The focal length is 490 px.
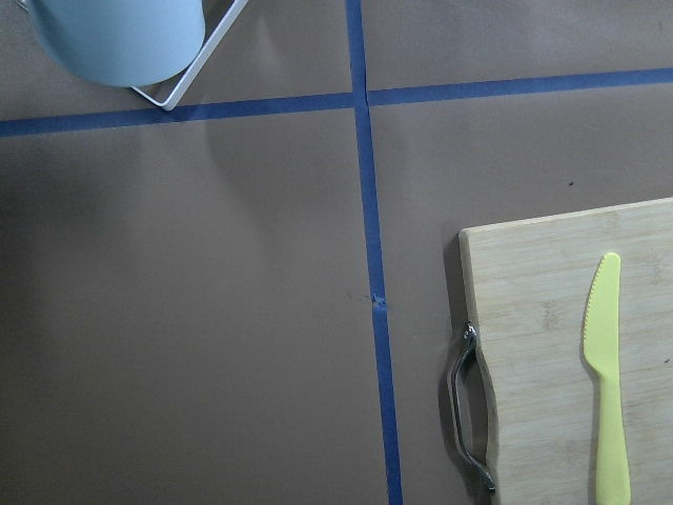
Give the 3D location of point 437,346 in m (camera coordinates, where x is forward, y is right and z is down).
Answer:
(0.324, 0.067, 0.060)

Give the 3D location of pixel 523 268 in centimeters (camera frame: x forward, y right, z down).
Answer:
(30.8, 11.7, 0.8)

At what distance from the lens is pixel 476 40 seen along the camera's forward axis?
1.030 feet

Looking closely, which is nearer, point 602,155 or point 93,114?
point 93,114

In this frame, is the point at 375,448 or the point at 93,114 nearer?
the point at 93,114

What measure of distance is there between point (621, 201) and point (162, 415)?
0.33 metres

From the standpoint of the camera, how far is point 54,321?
12.04 inches

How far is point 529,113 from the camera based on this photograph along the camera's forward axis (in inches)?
12.53

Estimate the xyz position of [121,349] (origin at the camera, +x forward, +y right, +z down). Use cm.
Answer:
(31.0, -13.6, 6.0)

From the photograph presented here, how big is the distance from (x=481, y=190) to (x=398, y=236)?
62mm

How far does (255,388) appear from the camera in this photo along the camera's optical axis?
31.7cm

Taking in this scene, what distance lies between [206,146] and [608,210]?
0.26 meters

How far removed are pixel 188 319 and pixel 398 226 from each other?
5.77 inches

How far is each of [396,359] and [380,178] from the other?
11.9 centimetres

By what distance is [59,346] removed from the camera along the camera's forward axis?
30.7 cm

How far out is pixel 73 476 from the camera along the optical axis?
0.31m

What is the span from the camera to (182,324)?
312 millimetres

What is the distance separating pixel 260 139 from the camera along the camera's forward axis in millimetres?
309

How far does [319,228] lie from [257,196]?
4.4 centimetres

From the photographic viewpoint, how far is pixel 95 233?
1.000ft
